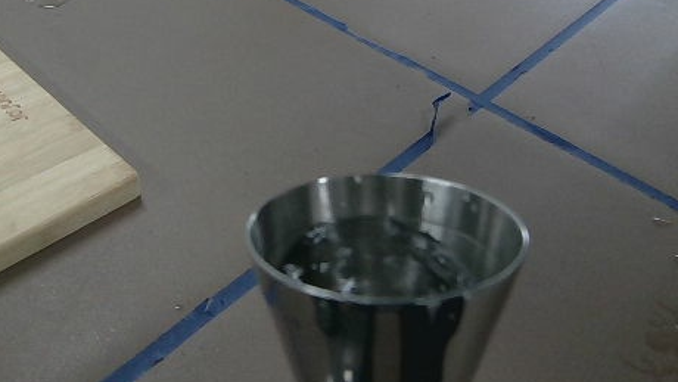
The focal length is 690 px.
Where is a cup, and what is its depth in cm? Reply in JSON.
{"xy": [388, 272], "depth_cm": 13.3}
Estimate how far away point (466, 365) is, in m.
0.111
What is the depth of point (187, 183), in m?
0.407
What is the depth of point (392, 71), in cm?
52.6
